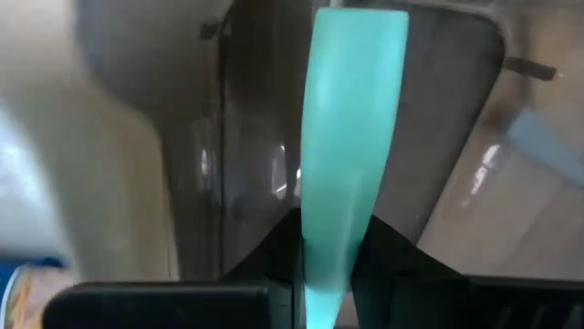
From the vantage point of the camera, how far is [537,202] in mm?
179

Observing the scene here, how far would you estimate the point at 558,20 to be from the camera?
12.1 cm

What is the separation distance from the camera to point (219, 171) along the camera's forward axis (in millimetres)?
144

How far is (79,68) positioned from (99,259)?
10.8 cm

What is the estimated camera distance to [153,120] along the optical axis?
0.127 meters

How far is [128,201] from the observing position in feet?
0.483

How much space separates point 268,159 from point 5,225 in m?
0.137

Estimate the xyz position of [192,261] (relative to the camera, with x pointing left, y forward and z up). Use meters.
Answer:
(0.061, 0.176, -0.056)

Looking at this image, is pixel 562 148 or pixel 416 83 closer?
pixel 416 83

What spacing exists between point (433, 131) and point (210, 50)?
0.357 ft

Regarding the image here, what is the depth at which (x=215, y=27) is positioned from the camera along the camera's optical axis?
110 mm

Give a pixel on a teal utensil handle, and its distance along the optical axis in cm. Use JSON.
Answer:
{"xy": [351, 137], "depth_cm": 6.4}

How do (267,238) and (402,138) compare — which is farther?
(402,138)

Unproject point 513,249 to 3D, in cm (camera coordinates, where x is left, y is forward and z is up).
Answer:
(-15.2, 20.3, -5.7)

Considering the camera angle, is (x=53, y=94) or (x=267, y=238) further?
(x=53, y=94)

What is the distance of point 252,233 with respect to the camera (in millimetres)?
168

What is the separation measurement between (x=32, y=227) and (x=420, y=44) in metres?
0.205

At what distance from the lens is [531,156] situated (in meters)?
0.159
